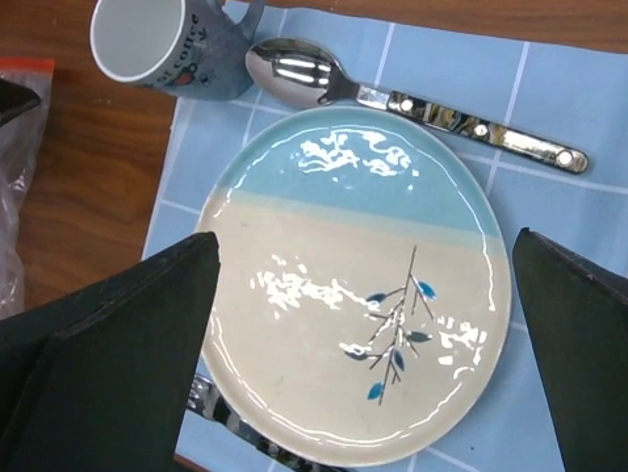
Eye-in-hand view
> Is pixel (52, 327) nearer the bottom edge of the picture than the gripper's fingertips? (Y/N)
Y.
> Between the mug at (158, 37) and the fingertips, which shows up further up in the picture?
The mug at (158, 37).
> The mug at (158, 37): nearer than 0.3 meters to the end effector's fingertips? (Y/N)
Y.
